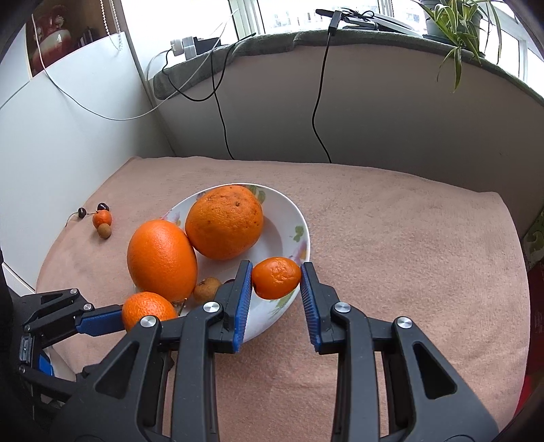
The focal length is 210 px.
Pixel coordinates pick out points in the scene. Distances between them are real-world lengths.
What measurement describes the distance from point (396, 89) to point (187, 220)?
0.36 meters

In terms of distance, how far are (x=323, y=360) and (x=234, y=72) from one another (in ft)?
1.53

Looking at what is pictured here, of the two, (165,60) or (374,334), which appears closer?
(374,334)

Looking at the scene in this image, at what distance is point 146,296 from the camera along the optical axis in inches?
3.80

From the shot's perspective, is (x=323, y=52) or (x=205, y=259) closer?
(x=205, y=259)

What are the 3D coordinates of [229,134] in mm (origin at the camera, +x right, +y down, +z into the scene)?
(-105, -192, 466)

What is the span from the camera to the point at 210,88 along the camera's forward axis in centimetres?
39.2

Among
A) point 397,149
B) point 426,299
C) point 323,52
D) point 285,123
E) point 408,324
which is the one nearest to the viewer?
point 408,324

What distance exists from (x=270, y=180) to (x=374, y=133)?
22.3cm

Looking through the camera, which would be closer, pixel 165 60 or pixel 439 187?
pixel 439 187

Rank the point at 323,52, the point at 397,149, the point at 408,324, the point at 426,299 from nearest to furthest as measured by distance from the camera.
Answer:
the point at 408,324 < the point at 426,299 < the point at 323,52 < the point at 397,149

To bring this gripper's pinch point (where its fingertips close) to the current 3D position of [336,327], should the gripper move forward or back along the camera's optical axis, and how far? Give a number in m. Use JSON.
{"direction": "back", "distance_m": 0.058}

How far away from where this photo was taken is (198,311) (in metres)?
0.07

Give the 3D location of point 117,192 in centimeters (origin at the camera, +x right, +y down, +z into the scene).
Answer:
(-34.9, -5.1, 37.2)

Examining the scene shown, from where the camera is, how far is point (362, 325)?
0.214 ft

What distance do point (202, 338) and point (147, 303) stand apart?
0.182 feet

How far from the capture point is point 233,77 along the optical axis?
355mm

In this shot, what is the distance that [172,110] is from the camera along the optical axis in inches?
18.98

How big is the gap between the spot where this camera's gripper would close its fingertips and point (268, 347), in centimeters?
6.7

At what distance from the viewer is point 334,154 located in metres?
0.40

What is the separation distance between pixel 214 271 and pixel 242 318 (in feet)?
0.41

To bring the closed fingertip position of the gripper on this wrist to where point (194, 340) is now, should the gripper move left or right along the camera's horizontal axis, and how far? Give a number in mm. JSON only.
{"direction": "left", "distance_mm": 28}

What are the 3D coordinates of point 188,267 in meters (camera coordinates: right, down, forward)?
(-0.068, 0.042, 0.154)

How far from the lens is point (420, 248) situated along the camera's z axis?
167mm

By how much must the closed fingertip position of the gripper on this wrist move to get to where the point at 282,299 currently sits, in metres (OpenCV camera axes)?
(0.005, 0.023, 0.010)

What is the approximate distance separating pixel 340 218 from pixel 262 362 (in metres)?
0.16

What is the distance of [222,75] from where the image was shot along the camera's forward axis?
345 mm
